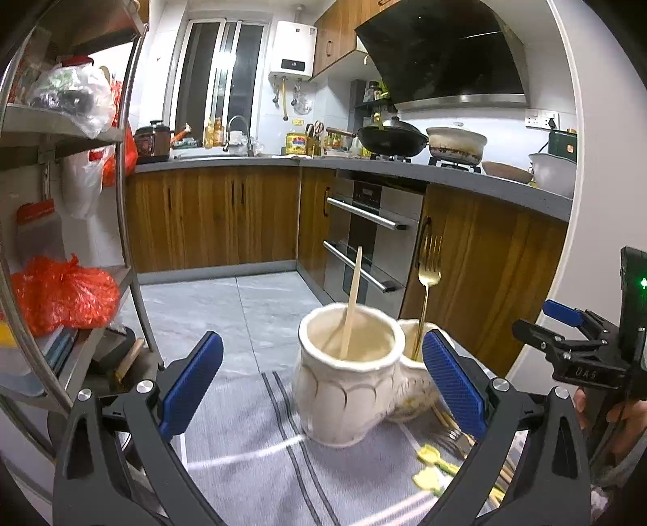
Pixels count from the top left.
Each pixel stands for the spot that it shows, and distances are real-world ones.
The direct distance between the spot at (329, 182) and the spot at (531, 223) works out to 37.3 in.
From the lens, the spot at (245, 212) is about 58.1 in away.
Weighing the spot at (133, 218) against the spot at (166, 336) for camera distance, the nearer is the spot at (166, 336).
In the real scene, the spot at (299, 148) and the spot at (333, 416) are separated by 72.6 in, point to point.
